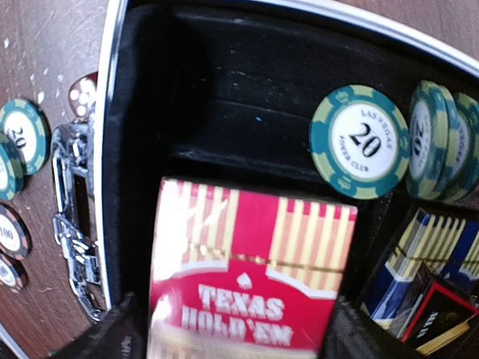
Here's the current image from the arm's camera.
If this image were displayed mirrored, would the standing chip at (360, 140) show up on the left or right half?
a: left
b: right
a
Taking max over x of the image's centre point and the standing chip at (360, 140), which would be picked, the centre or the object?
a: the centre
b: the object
b
